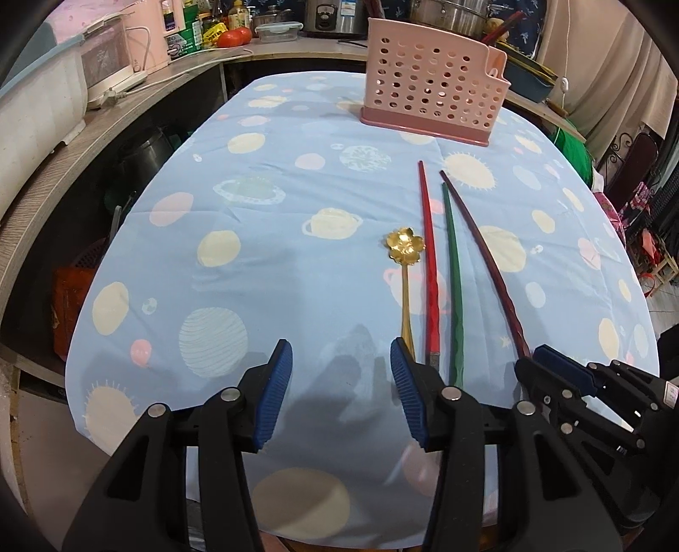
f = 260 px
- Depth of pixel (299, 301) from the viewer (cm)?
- Depth: 16.2 cm.
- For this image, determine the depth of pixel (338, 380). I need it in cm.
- Looks like 13.8 cm.
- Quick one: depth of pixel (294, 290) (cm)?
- Maybe 16.6 cm.
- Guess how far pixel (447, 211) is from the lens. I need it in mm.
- The depth is 212 mm.
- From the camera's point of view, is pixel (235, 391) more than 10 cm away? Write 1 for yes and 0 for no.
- 0
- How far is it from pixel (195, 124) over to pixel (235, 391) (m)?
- Just about 0.796 m.
